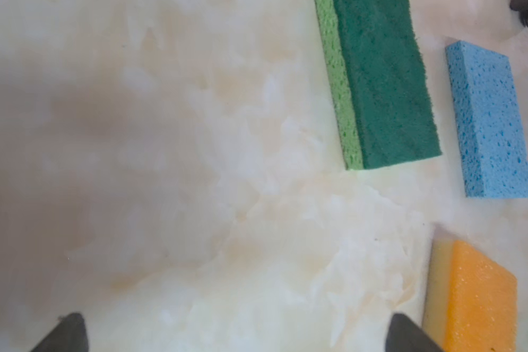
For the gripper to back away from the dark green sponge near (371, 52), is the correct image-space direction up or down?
down

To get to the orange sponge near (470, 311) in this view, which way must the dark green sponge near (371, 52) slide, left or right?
right

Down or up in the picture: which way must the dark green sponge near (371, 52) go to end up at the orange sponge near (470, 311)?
down

